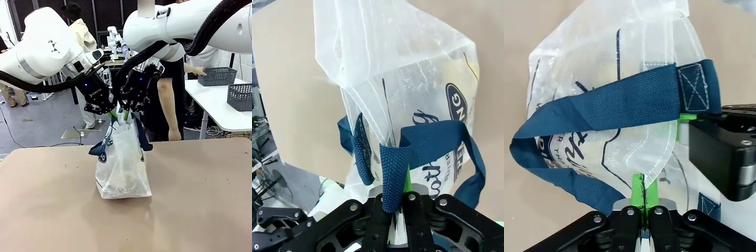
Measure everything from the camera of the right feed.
Q1. is the navy strap @ x=614, y=105 nearer to camera compared to the spot at pixel x=543, y=235
Answer yes or no.
A1. yes

Q2. please estimate depth for the spot at pixel x=552, y=241
(Unit: inches) Number only.
A2. 3.3

Q3. closer to camera: the spot at pixel x=721, y=66 or the spot at pixel x=549, y=225?
A3. spot at pixel x=549, y=225

Q4. Please report the distance between the lens and the spot at pixel x=527, y=70. (Unit: inches) Number only.
A4. 13.6

